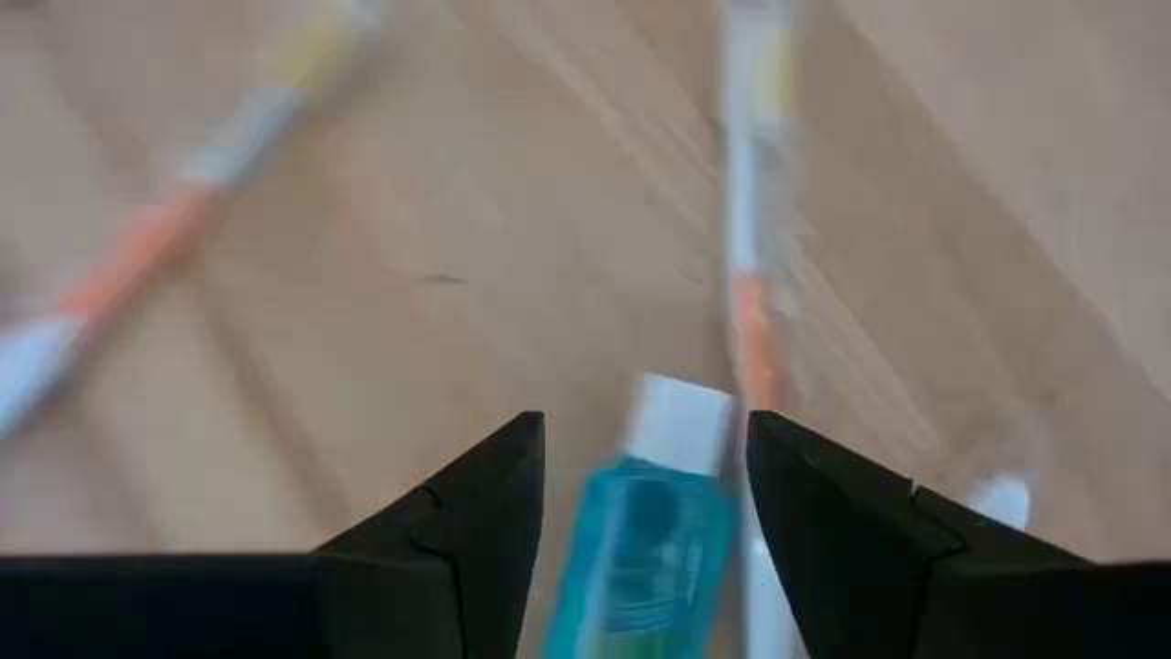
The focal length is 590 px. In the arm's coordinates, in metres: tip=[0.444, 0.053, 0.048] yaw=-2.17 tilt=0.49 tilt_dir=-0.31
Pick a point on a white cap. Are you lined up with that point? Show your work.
White cap: pixel (677, 432)
Going straight down, the gripper lands at: (652, 425)
Offset right in the picture ≈ 0.006 m
Offset up in the picture ≈ -0.002 m
Picture right, in the arm's axes = (cos(yaw), sin(yaw)) = (cos(-2.17), sin(-2.17)) = (-0.564, -0.826)
Picture up, in the arm's axes = (-sin(yaw), cos(yaw)) = (0.826, -0.564)
Move = offset right × picture right + offset up × picture up = 0.006 × (-0.564, -0.826) + (-0.002) × (0.826, -0.564) = (-0.005, -0.004) m
New position = tip + move = (0.444, 0.053) + (-0.005, -0.004) = (0.439, 0.049) m
Distance to move = √((-0.005)² + (-0.004)²) = 0.006 m
Lined up (within 0.02 m)? 0.006 < 0.02, so yes
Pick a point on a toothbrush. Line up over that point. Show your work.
Toothbrush: pixel (50, 339)
Going straight down, the gripper lands at: (652, 425)
Offset right in the picture ≈ -0.169 m
Offset up in the picture ≈ 0.023 m
Picture right, in the arm's axes = (cos(yaw), sin(yaw)) = (cos(-2.17), sin(-2.17)) = (-0.564, -0.826)
Picture up, in the arm's axes = (-sin(yaw), cos(yaw)) = (0.826, -0.564)
Move = offset right × picture right + offset up × picture up = -0.169 × (-0.564, -0.826) + 0.023 × (0.826, -0.564) = (0.114, 0.127) m
New position = tip + move = (0.444, 0.053) + (0.114, 0.127) = (0.558, 0.180) m
Distance to move = √(0.114² + 0.127²) = 0.171 m
Lined up before moving (within 0.02 m)? 0.171 ≥ 0.02, so no
